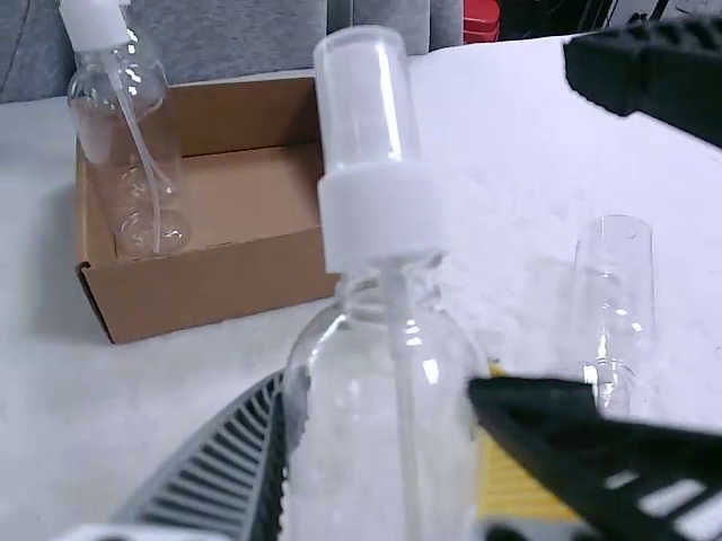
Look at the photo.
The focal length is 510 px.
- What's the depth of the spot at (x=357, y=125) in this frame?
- about 3.6 in
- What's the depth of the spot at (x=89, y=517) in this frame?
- about 7.4 in
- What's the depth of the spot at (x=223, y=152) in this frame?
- about 14.5 in
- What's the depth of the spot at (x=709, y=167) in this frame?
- about 16.2 in
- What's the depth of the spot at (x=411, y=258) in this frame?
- about 3.5 in
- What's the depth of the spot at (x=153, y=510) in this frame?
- about 2.9 in
